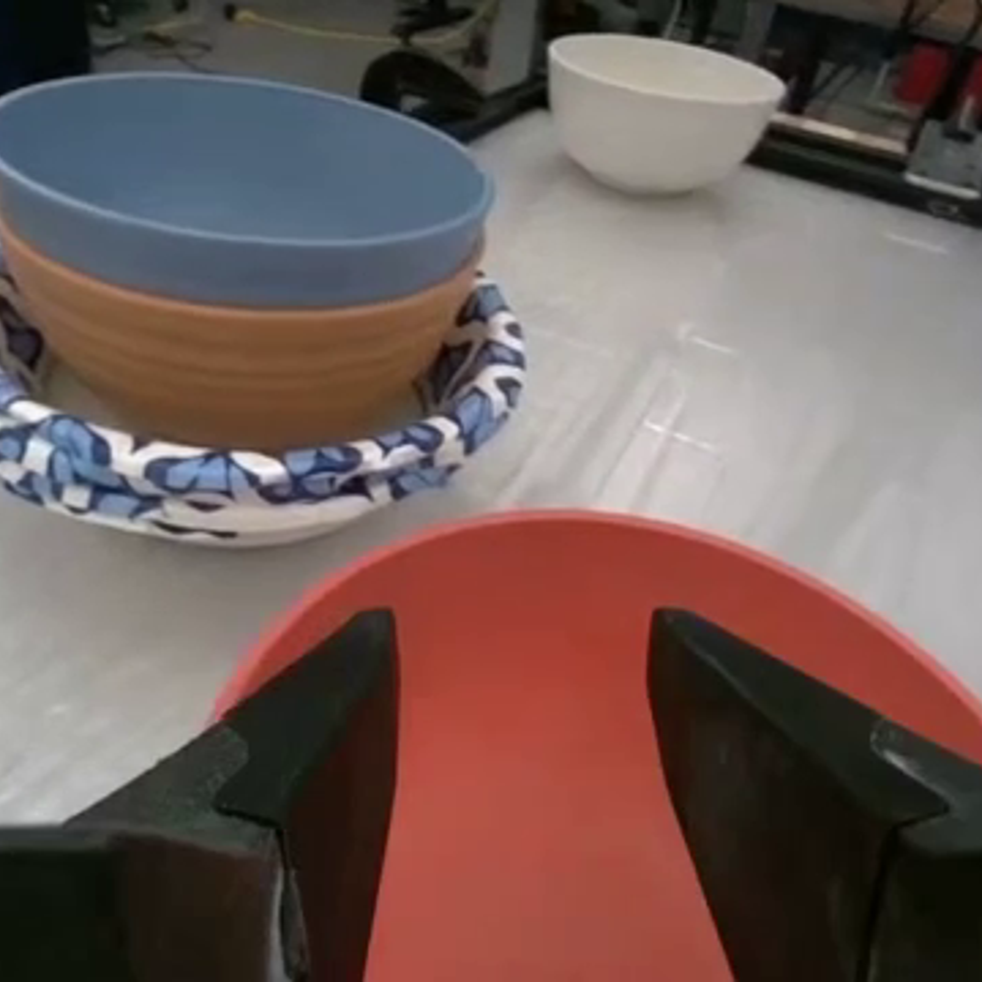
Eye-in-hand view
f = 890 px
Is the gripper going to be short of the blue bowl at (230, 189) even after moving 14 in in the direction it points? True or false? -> False
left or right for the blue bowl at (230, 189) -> left
